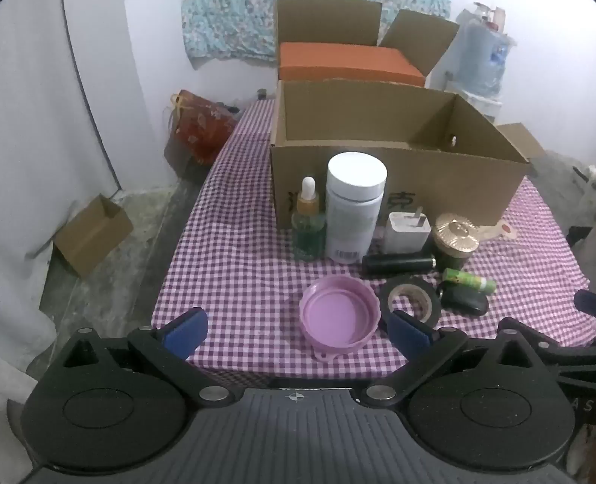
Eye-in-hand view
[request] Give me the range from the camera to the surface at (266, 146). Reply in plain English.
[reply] It's about 18.0 inches away.
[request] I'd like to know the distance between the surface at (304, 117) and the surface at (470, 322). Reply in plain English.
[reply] approx 15.0 inches
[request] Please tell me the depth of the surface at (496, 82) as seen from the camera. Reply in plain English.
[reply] Estimated at 40.8 inches.
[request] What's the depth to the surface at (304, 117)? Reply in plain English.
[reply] Depth: 17.1 inches.
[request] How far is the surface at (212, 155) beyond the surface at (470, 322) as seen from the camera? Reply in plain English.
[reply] About 33.2 inches.
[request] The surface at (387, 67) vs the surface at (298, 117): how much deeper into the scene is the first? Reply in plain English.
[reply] by 9.4 inches
